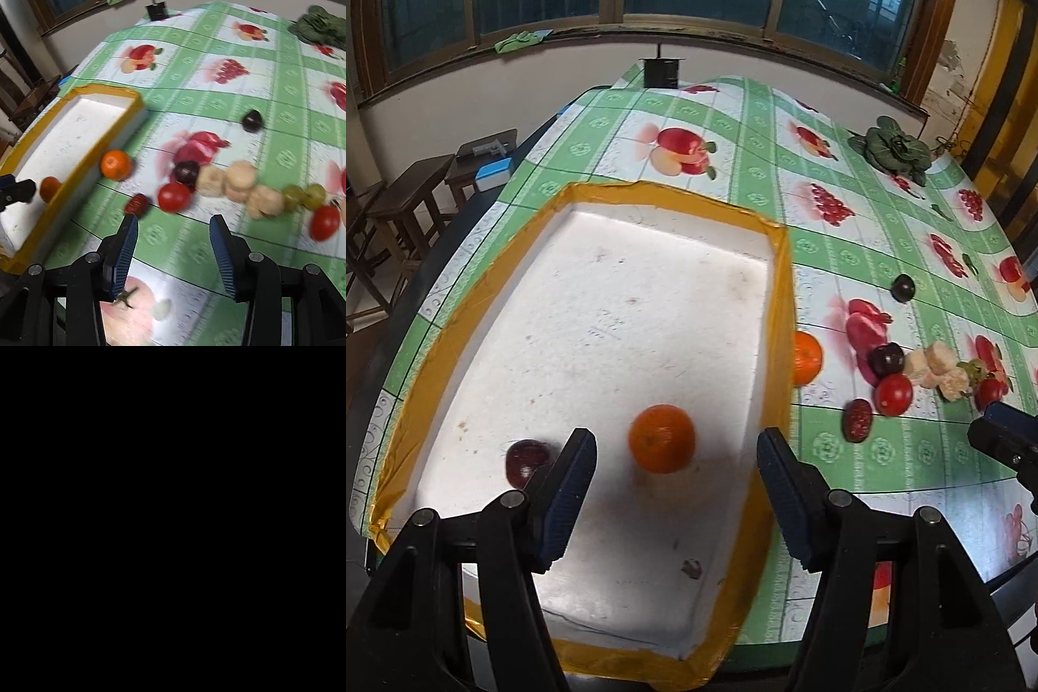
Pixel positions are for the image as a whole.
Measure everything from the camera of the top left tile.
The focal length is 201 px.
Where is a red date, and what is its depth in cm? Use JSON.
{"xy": [138, 204], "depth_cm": 19.4}
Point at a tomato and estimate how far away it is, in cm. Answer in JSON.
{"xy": [173, 197], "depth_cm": 18.1}
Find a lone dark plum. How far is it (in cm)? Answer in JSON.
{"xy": [252, 121], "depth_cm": 21.9}
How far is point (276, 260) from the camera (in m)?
0.148
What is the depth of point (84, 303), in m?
0.049
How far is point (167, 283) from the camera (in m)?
0.161
